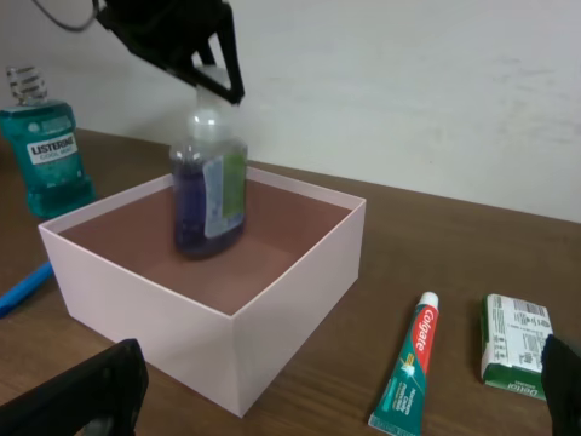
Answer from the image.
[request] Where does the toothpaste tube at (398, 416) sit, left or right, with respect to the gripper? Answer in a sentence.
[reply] In the photo, the toothpaste tube at (398, 416) is found to the right of the gripper.
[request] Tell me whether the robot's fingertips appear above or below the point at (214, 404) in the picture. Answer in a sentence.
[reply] In the picture, the robot's fingertips are above the point at (214, 404).
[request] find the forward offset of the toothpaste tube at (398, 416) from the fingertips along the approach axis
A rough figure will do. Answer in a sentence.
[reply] Looking down the gripper's axis, the fingertips are behind the toothpaste tube at (398, 416) by 0.11 metres.
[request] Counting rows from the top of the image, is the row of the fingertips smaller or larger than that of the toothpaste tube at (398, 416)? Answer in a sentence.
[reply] The row number is smaller for the fingertips.
